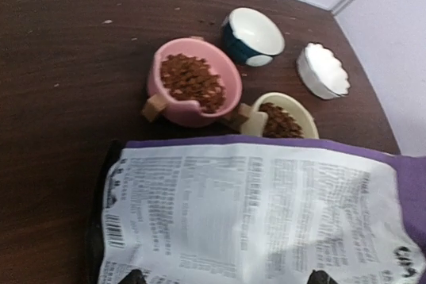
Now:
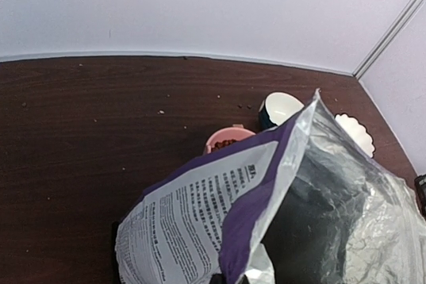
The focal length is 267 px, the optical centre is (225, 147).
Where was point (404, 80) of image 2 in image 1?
[385, 23]
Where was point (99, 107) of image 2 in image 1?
[36, 17]
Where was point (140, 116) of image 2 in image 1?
[82, 25]
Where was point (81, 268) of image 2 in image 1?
[2, 210]
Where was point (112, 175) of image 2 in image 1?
[42, 94]
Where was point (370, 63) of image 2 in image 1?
[349, 0]
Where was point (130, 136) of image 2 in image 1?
[68, 47]
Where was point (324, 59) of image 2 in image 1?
out of view
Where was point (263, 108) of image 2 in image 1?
[228, 23]
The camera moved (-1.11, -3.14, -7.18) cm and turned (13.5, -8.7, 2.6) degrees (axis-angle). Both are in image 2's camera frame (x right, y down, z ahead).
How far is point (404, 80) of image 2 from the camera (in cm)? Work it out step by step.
Match in image 1: (385, 23)
Lens distortion: too large to triangulate
Depth ≈ 77.2 cm
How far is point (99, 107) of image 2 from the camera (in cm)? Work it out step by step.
Match in image 1: (36, 17)
Lens distortion: too large to triangulate
Depth ≈ 45.2 cm
